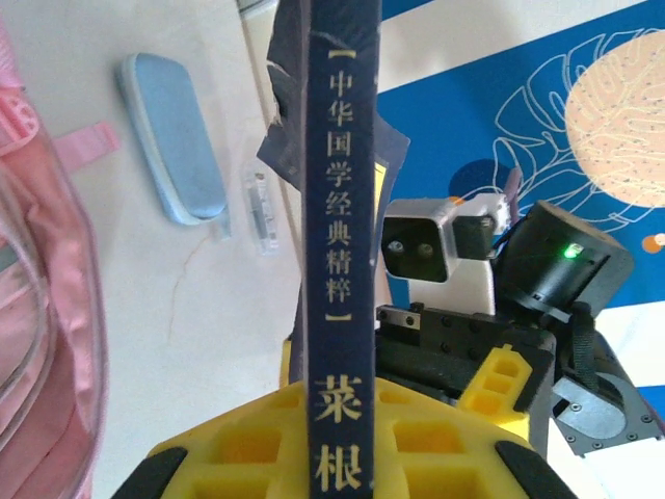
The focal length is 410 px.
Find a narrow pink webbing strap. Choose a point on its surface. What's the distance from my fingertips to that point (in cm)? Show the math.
Where the fingertips would meet: at (340, 398), depth ~ 9.3 cm
Narrow pink webbing strap: at (86, 145), depth ~ 35.4 cm
Ahead = object depth - fingertip depth = 35.4 - 9.3 = 26.1 cm
Right of the fingertips ~ -21.7 cm
Down from the fingertips ~ -12.4 cm
Total distance = sqrt(ahead**2 + right**2 + down**2) = sqrt(26.1**2 + (-21.7)**2 + (-12.4)**2) = 36.1 cm
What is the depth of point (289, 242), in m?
0.676
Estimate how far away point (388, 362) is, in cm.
25.1
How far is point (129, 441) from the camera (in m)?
0.334
